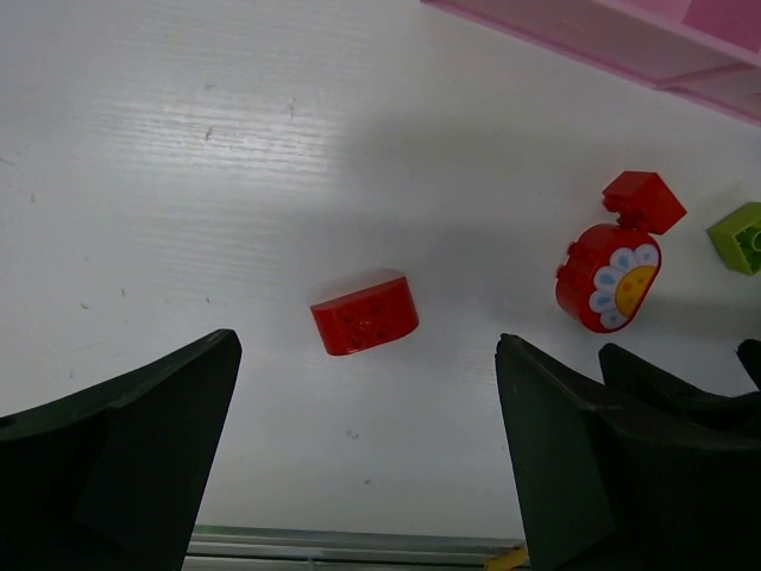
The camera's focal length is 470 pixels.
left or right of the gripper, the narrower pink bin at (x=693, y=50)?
right
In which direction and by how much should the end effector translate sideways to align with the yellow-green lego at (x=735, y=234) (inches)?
right 8.5 in
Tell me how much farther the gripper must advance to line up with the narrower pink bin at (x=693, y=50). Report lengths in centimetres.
13.1 cm
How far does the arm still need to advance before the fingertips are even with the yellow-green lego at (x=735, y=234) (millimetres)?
120 mm
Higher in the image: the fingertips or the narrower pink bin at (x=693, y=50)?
the narrower pink bin at (x=693, y=50)
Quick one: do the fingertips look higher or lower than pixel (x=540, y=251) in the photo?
lower
